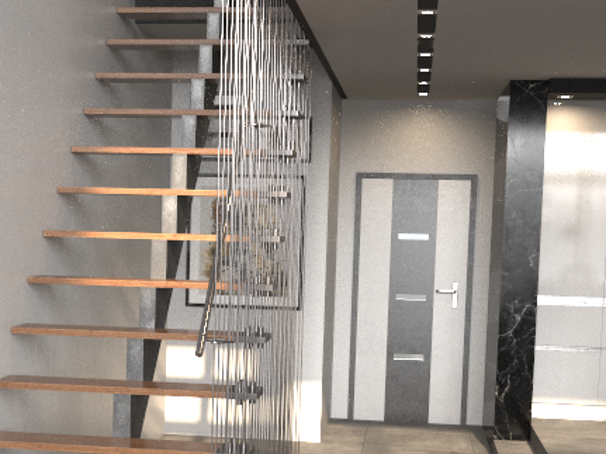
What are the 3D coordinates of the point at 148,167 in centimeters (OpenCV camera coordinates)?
(-106, -40, 844)

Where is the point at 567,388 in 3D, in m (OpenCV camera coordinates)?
(1.92, 1.19, 9.07)

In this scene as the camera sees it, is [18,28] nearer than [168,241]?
Yes

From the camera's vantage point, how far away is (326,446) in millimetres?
8941

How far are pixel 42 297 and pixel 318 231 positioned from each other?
3371 millimetres

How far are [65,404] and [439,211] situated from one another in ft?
14.9

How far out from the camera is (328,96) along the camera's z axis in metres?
9.10

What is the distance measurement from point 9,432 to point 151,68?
12.3 feet

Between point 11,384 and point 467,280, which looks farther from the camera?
point 467,280

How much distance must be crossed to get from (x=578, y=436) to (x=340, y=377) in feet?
8.16

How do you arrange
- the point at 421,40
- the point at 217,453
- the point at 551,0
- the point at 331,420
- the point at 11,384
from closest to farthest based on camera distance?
1. the point at 217,453
2. the point at 11,384
3. the point at 551,0
4. the point at 421,40
5. the point at 331,420

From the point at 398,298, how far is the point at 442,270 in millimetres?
421

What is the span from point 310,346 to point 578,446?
7.02 ft

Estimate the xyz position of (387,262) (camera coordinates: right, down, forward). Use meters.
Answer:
(0.69, 0.30, 10.24)

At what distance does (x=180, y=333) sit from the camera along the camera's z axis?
5491mm

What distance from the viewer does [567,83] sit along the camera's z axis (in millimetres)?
8626

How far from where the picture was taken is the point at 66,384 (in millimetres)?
5297

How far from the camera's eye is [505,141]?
9000 millimetres

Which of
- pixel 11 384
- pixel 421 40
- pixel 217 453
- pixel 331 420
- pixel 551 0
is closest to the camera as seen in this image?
pixel 217 453

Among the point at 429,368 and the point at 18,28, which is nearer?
the point at 18,28

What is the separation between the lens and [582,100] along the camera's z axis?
9.06 meters

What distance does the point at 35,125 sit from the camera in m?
5.91

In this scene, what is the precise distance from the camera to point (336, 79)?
29.3 ft
